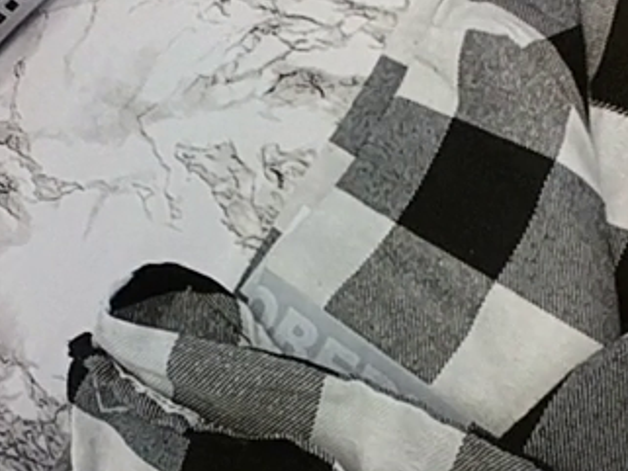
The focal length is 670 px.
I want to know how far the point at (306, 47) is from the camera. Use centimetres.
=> About 26.3cm from the camera.
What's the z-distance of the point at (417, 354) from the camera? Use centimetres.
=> 18.0cm or so.
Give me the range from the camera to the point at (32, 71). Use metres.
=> The camera is 0.341m from the point at (32, 71).
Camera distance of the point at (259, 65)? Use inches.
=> Estimated at 10.6in.
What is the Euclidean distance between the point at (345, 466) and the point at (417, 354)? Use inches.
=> Close to 1.5in.
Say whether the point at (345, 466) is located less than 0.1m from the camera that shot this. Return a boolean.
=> False
